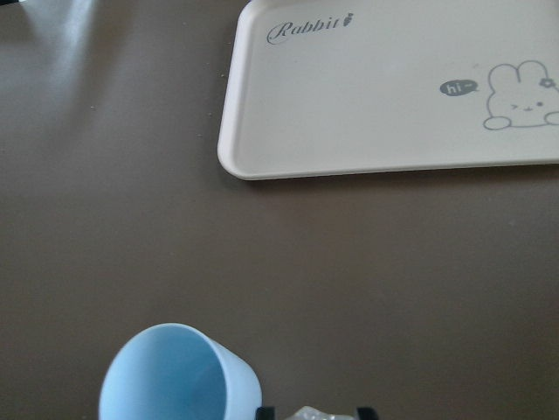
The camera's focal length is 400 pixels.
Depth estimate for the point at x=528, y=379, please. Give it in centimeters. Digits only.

24.0

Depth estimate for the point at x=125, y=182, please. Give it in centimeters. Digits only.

39.3

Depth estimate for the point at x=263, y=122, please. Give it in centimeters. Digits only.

37.4

